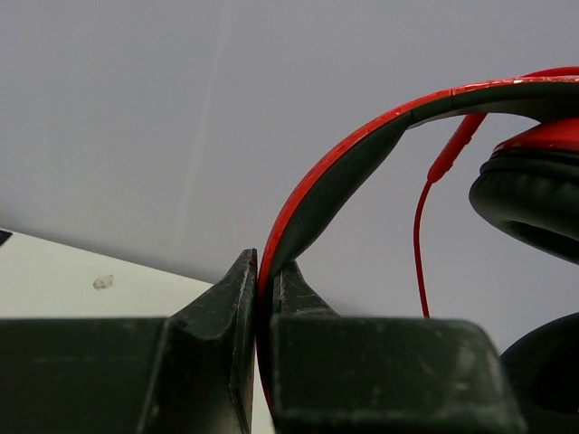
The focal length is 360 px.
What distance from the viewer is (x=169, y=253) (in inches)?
22.47

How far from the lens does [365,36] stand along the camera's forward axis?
373 mm

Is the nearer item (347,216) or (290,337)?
(290,337)

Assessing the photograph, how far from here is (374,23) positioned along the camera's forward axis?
0.366 metres

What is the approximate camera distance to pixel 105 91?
1.357 ft

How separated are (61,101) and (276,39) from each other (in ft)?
0.878

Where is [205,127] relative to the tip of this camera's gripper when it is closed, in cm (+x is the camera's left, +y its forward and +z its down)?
(9.0, 28.9, -13.1)

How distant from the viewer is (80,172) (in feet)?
1.577

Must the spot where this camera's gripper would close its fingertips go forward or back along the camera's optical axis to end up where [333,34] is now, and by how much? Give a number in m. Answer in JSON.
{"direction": "forward", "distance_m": 0.223}

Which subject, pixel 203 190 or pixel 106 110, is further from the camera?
pixel 203 190

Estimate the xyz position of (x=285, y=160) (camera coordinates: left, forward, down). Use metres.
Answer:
(-0.004, 0.463, -0.078)

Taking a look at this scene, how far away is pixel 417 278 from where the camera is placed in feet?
1.897

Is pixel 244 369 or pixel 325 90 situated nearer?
pixel 244 369

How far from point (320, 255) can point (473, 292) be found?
10.66 inches

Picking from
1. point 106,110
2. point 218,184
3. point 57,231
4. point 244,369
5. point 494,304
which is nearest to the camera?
point 244,369

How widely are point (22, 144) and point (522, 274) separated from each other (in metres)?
0.754

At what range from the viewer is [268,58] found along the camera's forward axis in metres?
0.388

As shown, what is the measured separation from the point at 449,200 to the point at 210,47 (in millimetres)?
364

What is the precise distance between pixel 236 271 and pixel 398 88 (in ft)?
1.188

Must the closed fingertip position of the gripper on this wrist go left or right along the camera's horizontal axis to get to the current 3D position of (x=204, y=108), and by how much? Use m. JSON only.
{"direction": "left", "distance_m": 0.089}

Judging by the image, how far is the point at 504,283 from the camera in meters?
0.577

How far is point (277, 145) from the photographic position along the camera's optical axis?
450 mm

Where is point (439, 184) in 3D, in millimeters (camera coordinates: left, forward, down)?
(-211, 476, -48)

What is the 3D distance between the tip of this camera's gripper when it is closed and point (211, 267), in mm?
454

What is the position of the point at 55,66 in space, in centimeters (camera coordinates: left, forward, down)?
(25.7, 39.7, -17.4)

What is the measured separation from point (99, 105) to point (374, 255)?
0.433m

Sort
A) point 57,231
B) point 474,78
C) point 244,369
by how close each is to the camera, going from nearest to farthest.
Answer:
1. point 244,369
2. point 474,78
3. point 57,231
